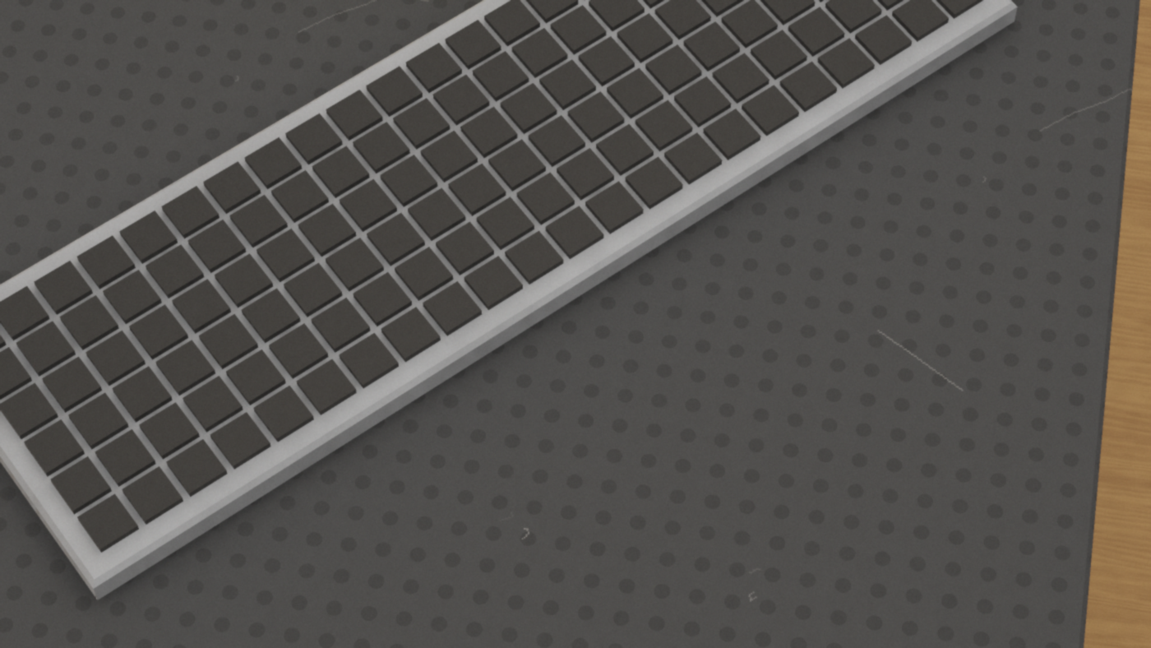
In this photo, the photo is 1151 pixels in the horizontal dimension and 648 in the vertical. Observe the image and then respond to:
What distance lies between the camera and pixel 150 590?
1.049 metres

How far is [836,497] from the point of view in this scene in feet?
3.493

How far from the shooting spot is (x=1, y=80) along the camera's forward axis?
1.161m

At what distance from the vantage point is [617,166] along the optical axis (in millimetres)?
1118

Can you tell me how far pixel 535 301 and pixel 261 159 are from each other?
12.4cm

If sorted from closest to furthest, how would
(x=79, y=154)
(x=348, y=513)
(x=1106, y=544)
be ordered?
(x=348, y=513) → (x=79, y=154) → (x=1106, y=544)

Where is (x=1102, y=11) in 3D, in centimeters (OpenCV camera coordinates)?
(21.4, -12.7, 117.3)

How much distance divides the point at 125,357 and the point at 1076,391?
358 millimetres

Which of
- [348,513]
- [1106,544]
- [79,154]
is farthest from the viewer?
[1106,544]

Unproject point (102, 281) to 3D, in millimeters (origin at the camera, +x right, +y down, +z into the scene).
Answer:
(-180, -16, 1094)

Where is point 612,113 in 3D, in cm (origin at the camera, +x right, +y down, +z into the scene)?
(1.4, -8.2, 113.0)

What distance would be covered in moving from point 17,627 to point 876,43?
0.404m

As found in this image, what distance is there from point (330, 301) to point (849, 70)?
226 mm

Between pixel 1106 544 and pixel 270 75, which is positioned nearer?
pixel 270 75

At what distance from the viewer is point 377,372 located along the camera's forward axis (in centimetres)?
107.3

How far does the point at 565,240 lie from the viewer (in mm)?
1101

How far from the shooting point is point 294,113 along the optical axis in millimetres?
1135

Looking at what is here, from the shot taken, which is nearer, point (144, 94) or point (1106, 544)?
point (144, 94)

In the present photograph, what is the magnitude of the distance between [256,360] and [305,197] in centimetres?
7.3

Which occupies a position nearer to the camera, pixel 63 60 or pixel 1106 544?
pixel 63 60

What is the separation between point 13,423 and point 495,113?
0.223m

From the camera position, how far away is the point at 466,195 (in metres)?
1.112

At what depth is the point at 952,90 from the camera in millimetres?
1154
